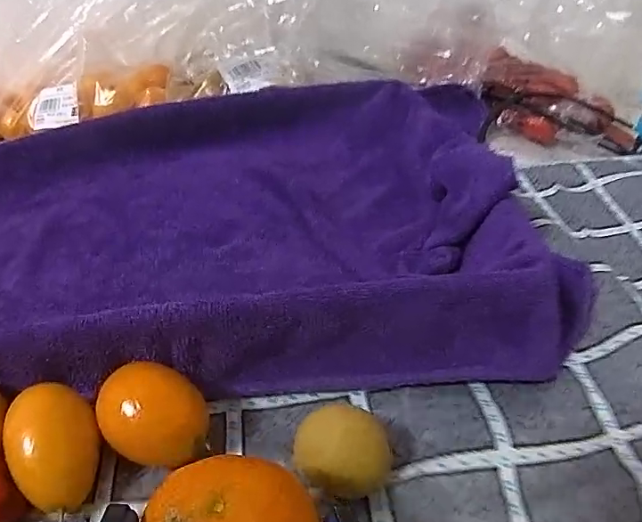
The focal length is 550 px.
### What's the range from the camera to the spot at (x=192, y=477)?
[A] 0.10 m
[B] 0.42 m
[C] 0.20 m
[A] 0.10 m

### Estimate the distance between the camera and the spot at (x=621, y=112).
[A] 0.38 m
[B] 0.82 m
[A] 0.38 m

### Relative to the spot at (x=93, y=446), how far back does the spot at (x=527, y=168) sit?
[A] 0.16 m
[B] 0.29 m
[A] 0.16 m

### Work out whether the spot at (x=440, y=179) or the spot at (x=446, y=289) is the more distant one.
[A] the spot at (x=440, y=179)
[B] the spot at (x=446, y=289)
[A] the spot at (x=440, y=179)

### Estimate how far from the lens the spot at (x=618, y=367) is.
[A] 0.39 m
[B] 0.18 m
[B] 0.18 m

